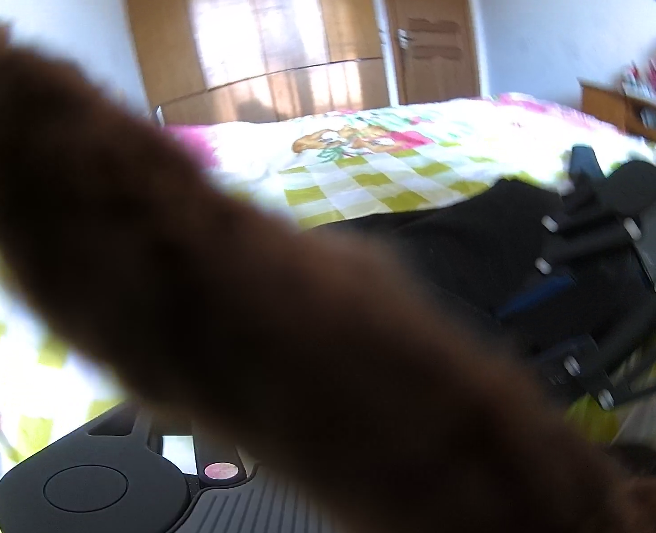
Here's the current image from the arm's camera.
Of the two, the point at (555, 61) and the point at (262, 164), the farther is the point at (555, 61).
The point at (287, 171) lies at roughly 585mm from the camera.
The camera sees the point at (162, 381) at a depth of 66mm.
The distance of the point at (262, 164) from the point at (159, 53) is about 1851mm.
The distance between the lens and the point at (159, 53) is 1693mm.
The point at (256, 497) lies at roughly 47mm from the camera.
